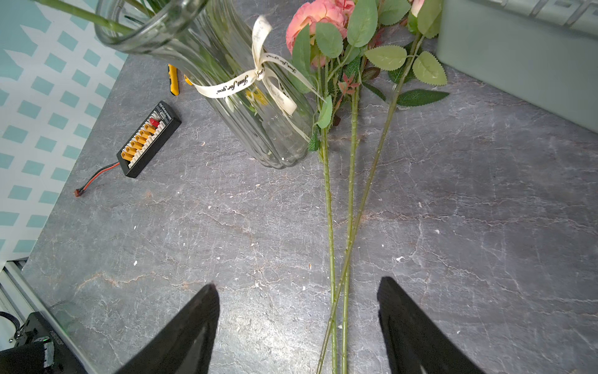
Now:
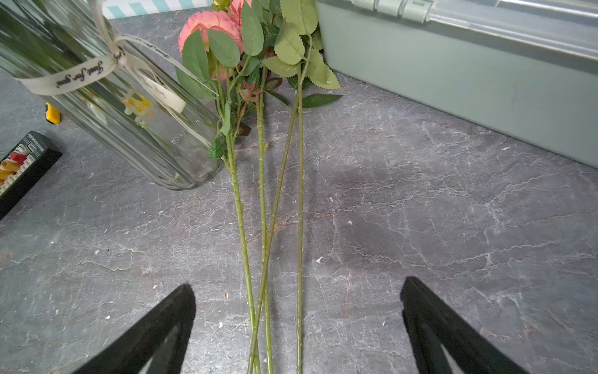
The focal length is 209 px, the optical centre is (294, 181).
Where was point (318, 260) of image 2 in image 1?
[398, 258]
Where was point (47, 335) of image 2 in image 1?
[179, 259]
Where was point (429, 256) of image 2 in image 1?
[525, 285]
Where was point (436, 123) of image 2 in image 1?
[571, 141]
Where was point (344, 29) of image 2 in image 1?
[475, 25]
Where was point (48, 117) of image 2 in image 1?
[171, 89]
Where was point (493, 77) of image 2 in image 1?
out of view
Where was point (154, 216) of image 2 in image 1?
[252, 187]
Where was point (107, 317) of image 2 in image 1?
[218, 258]
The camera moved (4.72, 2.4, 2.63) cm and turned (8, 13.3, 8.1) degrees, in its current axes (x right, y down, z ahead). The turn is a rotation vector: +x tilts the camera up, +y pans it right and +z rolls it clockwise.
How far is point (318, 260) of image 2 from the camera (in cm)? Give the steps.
Same point in image 1: (398, 258)
Lens distortion: small
Corrected for the turn = (398, 258) rotated by (-8, -13.3, -8.1) degrees = (358, 272)
Parallax in x = 358 - 318 = 40 px
Pixels from centre = 358 - 294 = 64 px
Depth = (focal length × move right - pixels from centre × move ahead) / parallax = (209 × 4.72 - 64 × 2.63) / 40 = (986.48 - 168.32) / 40 = 818.16 / 40 = 20.5 cm
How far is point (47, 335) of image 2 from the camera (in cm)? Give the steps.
Same point in image 1: (179, 259)
Lens distortion: small, but non-square pixels can throw off triangulation
Estimated depth ≈ 23.4 cm
